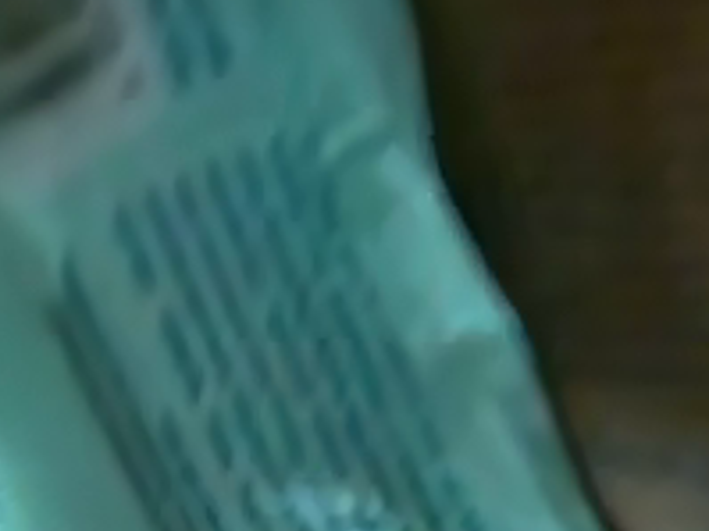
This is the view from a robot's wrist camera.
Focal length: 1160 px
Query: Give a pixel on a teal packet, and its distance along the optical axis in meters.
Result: (x=119, y=397), 0.077 m
